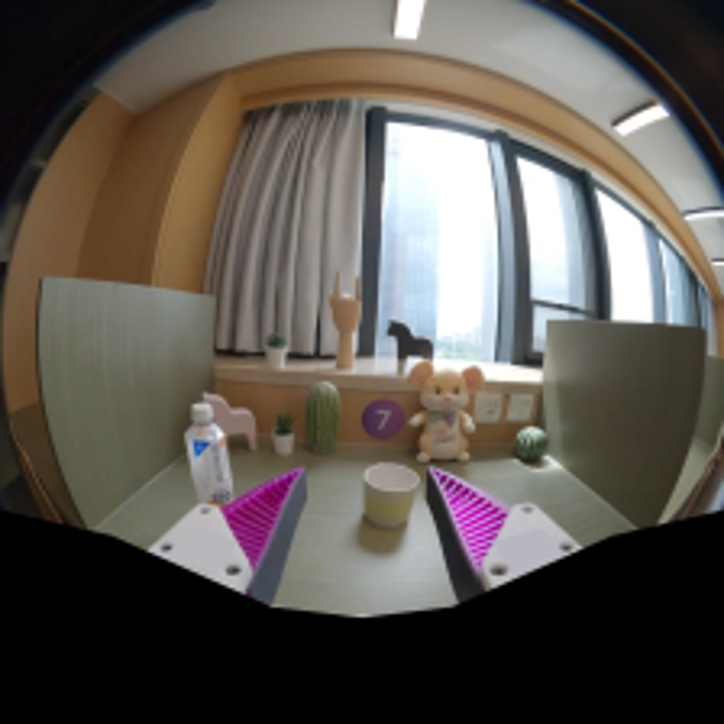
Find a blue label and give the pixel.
[202, 447]
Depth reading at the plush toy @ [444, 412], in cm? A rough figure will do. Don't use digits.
sixty-seven centimetres
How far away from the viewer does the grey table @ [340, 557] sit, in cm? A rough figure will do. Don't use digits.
thirty-five centimetres
